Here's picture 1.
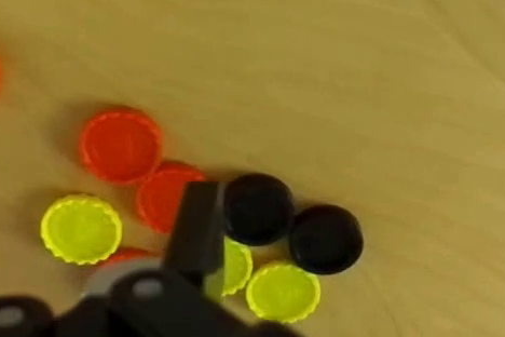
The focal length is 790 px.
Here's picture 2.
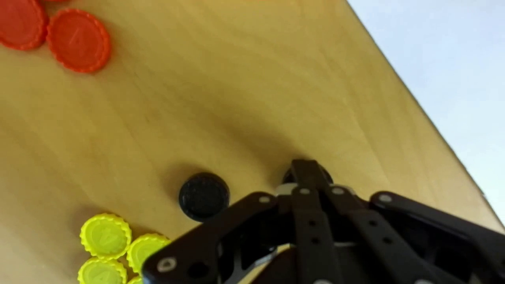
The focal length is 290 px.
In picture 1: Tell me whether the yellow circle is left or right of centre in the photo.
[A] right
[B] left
[B] left
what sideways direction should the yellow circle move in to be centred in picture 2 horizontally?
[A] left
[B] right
[B] right
